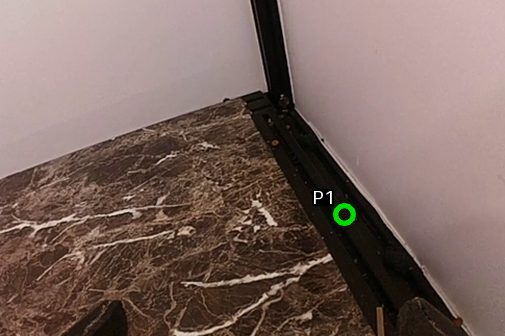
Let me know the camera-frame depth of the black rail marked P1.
Approx. 309 mm.
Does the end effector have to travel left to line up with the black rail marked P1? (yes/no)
No.
